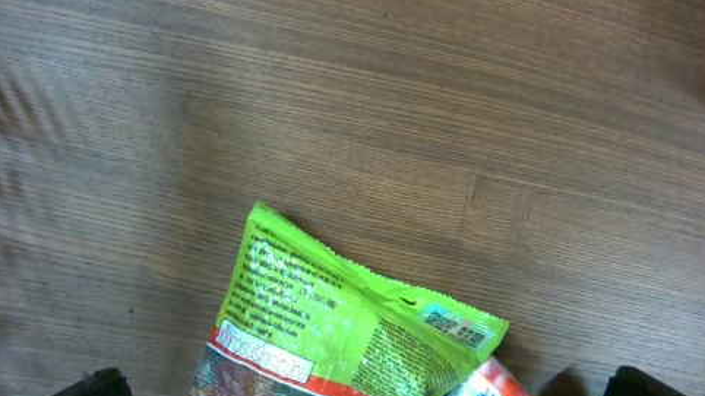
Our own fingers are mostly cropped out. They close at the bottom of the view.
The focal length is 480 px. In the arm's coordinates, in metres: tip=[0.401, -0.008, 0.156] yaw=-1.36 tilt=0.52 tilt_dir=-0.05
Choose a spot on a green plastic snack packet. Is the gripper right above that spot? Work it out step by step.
Green plastic snack packet: at (342, 347)
Where the gripper would land: (327, 308)
Offset right in the picture ≈ 0.007 m
Offset up in the picture ≈ -0.018 m
Picture right, in the arm's axes = (cos(yaw), sin(yaw)) = (cos(-1.36), sin(-1.36)) = (0.209, -0.978)
Picture up, in the arm's axes = (-sin(yaw), cos(yaw)) = (0.978, 0.209)
Move = offset right * picture right + offset up * picture up = 0.007 * (0.209, -0.978) + (-0.018) * (0.978, 0.209) = (-0.016, -0.011) m
Target = tip + move = (0.401, -0.008) + (-0.016, -0.011) = (0.385, -0.019) m
Length of the move = sqrt((-0.016)^2 + (-0.011)^2) = 0.019 m
Lined up (within 0.02 m)? 0.019 < 0.02, so yes
